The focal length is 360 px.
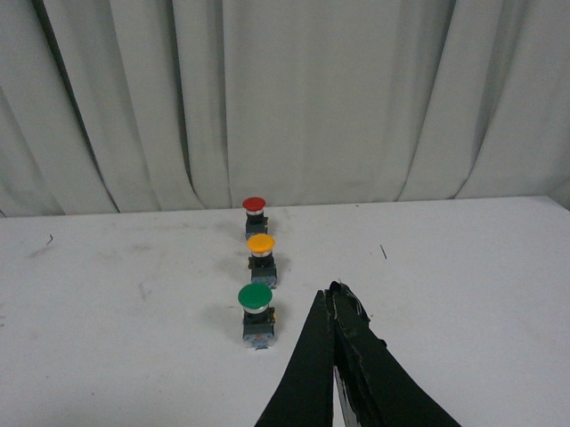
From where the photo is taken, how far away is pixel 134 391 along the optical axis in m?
0.380

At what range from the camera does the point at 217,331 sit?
44.7 centimetres

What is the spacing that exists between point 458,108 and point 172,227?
54.1 cm

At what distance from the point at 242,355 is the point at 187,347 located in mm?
70

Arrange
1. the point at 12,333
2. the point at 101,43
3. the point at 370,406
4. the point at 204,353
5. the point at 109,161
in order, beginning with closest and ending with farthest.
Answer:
the point at 370,406, the point at 204,353, the point at 12,333, the point at 101,43, the point at 109,161

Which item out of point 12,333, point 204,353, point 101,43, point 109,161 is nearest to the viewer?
point 204,353

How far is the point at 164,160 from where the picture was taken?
2.054 ft

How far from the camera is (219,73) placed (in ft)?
1.798

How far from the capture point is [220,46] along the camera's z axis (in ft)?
1.733

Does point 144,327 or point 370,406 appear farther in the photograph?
point 144,327

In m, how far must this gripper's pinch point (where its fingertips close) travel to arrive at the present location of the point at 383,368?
0.034

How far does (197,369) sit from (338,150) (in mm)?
420

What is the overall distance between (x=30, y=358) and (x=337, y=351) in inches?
19.04

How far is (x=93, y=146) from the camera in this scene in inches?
24.04

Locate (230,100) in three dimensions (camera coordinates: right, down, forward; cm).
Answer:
(-8.9, -18.6, 56.4)

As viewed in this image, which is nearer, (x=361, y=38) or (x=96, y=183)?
(x=361, y=38)

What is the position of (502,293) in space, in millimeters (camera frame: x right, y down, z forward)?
(302, 105, 490)

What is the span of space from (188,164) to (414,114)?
0.405m

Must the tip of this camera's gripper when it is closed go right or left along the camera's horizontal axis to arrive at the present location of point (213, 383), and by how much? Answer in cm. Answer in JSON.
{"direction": "left", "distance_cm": 8.7}

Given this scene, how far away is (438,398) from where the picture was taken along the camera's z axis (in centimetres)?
36.5

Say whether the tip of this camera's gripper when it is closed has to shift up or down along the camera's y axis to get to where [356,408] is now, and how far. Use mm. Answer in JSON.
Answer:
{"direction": "down", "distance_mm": 17}

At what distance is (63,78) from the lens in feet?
1.864

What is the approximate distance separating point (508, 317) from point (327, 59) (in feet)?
1.445

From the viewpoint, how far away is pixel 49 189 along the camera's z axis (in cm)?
67.6

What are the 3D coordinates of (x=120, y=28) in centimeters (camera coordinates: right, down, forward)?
(-23.5, -26.9, 49.9)

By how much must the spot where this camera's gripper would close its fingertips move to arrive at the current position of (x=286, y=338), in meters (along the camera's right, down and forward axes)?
(-0.007, 0.126, 0.335)

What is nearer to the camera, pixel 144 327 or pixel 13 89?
pixel 144 327
